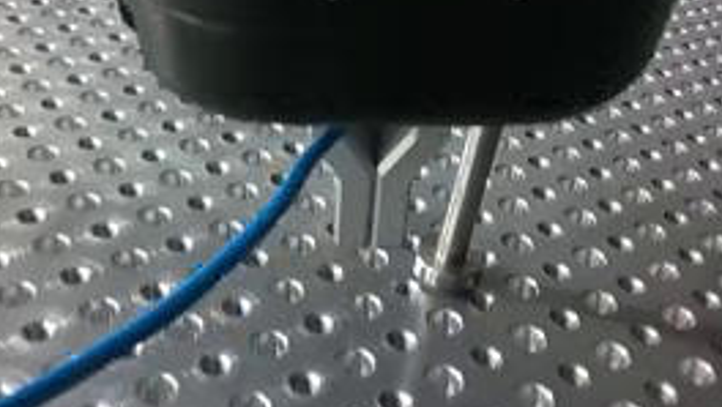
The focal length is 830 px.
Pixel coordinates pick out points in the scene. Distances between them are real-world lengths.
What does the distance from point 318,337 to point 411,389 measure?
24 mm

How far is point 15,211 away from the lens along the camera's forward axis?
214mm

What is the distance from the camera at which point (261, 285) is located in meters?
0.205

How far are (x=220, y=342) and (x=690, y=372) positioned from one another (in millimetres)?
112

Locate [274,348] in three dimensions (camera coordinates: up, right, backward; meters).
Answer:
(-0.033, -0.020, -0.190)

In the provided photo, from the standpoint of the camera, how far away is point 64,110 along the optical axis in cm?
26.2

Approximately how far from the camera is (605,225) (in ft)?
0.833

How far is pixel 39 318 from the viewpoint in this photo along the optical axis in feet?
0.602

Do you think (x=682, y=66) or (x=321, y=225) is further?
(x=682, y=66)

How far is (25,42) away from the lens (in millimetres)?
299

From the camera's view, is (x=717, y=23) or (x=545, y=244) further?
(x=717, y=23)

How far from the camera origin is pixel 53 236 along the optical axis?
0.209 meters

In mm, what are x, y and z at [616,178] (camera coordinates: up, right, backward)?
(8, 84, -279)

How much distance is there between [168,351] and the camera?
18.2 cm

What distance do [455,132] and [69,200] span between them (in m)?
0.131

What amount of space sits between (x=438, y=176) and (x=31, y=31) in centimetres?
16.7
